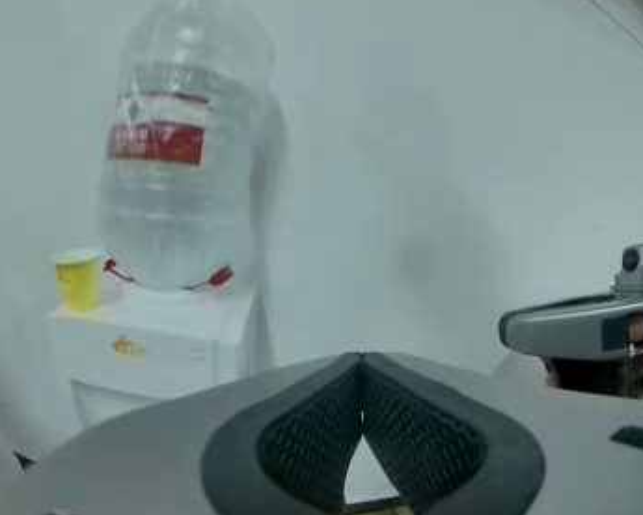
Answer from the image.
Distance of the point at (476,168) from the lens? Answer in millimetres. The camera is 666 millimetres from the point at (476,168).
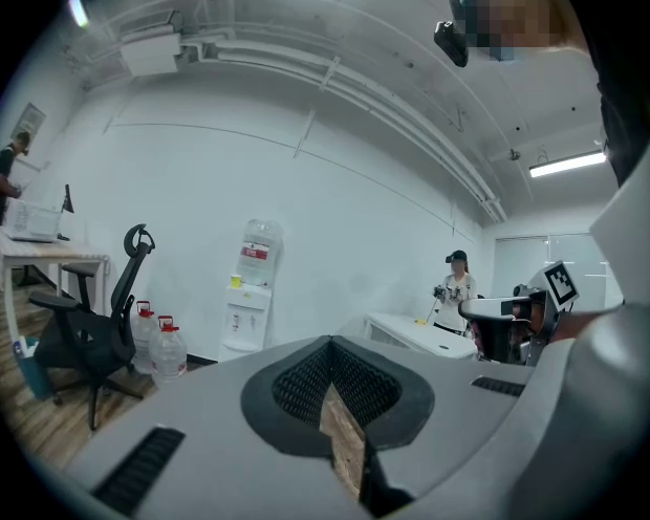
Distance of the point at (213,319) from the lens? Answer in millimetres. The camera is 1118 millimetres from the point at (213,319).
